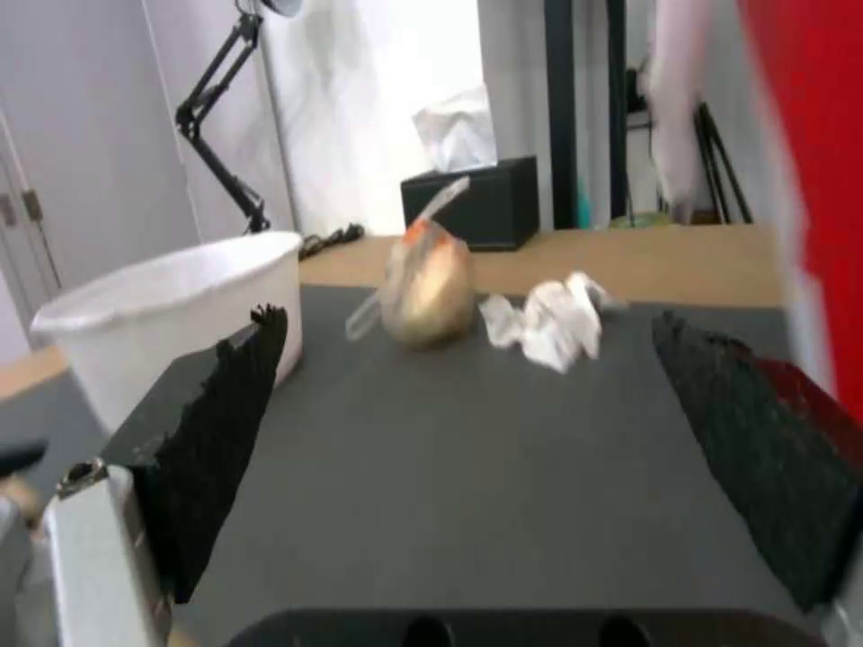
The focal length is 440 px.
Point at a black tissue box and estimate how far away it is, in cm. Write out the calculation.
Position in the image: (495, 217)
Endpoints: (405, 216), (538, 201)
Span in pixels = √((538 − 405)² + (216 − 201)²) = 134 px
Physical span ≈ 22.6 cm
Distance = focal length × physical span / span in pixels = 440 × 22.6 / 134 = 74.2 cm
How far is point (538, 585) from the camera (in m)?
0.203
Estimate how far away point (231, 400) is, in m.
0.093
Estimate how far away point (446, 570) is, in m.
0.219
